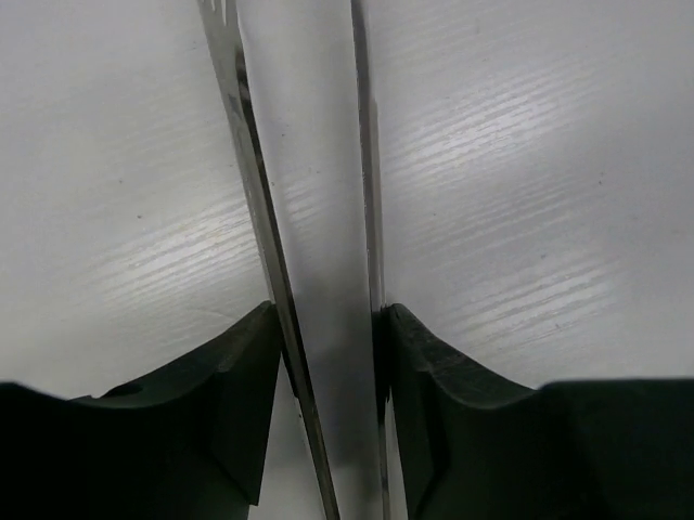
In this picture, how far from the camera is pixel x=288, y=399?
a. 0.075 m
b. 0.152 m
b
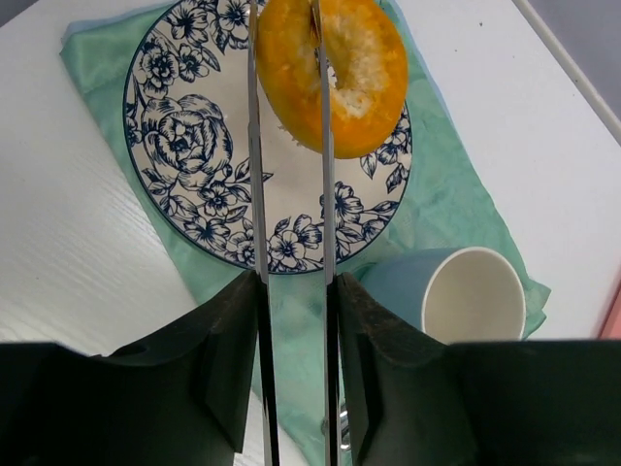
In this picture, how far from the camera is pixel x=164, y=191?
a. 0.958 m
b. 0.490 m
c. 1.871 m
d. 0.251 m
d
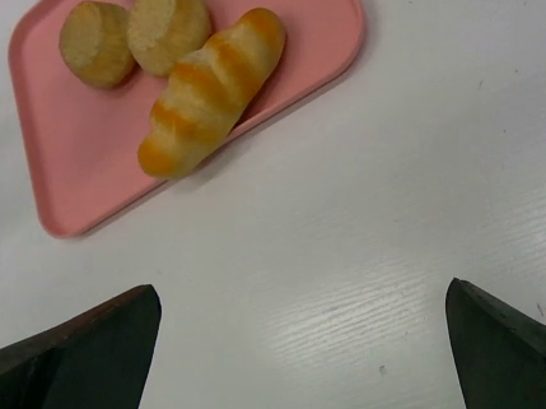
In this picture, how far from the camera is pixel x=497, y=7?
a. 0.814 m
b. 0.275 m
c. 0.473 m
b
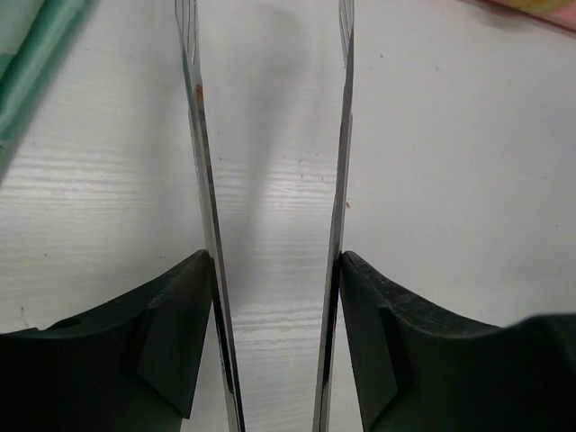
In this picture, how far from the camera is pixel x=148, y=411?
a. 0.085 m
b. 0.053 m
a
